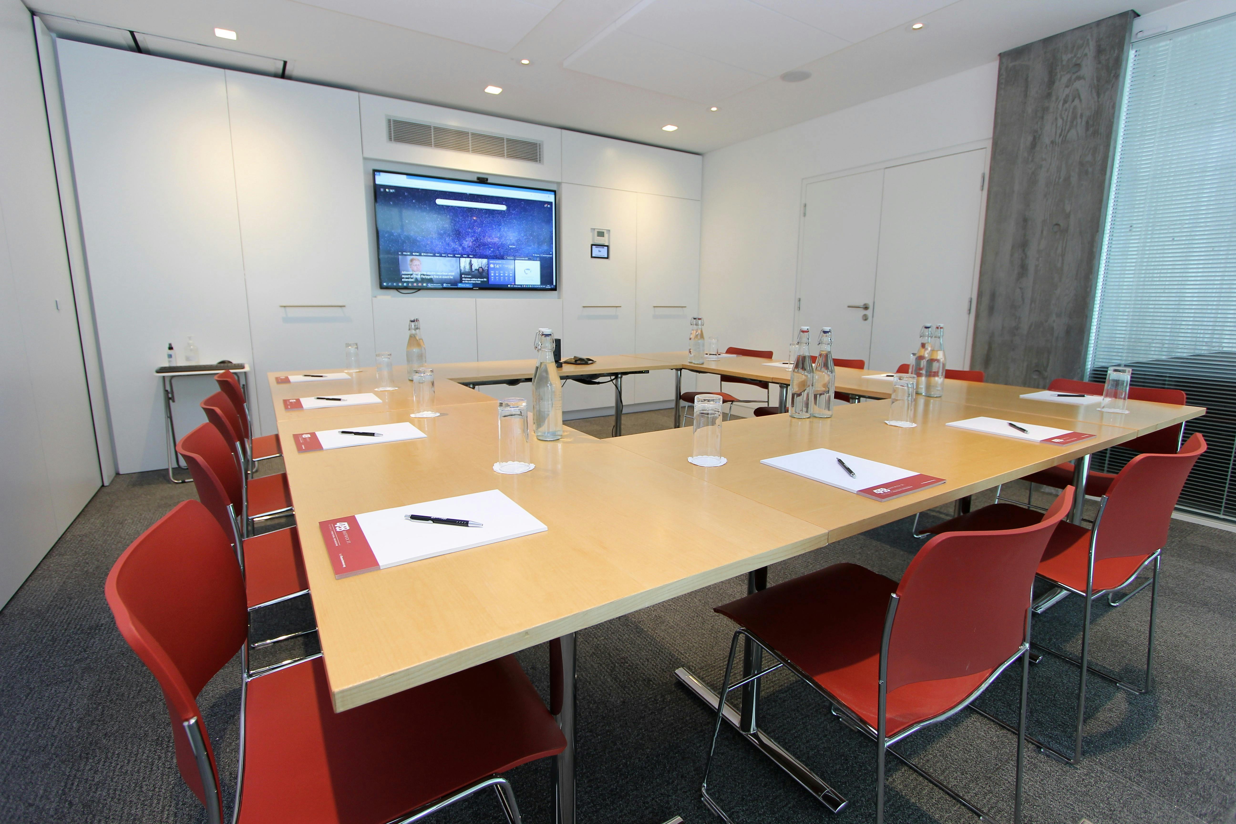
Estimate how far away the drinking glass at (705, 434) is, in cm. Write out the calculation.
Endpoints: (707, 393), (707, 466)
Physical size: about 19.8 cm
Size in pixels = 466 - 393 = 73 px
Focal length: about 570 px
Distance from the camera = focal length * physical size / size in pixels = 570 * 19.8 / 73 = 154.6 cm
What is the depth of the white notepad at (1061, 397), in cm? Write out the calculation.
Endpoints: (1023, 394), (1098, 402)
Physical size: about 33.5 cm
Size in pixels = sqrt((1098 - 1023)^2 + (402 - 394)^2) = 75 px
Distance from the camera = focal length * physical size / size in pixels = 570 * 33.5 / 75 = 254.6 cm
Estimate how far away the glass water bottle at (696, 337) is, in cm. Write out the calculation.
Endpoints: (698, 316), (696, 364)
Physical size: about 36.9 cm
Size in pixels = sqrt((698 - 696)^2 + (364 - 316)^2) = 48 px
Distance from the camera = focal length * physical size / size in pixels = 570 * 36.9 / 48 = 438.2 cm
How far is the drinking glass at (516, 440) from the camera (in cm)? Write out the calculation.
Endpoints: (513, 397), (513, 473)
Physical size: about 19.4 cm
Size in pixels = 473 - 397 = 76 px
Distance from the camera = focal length * physical size / size in pixels = 570 * 19.4 / 76 = 145.5 cm
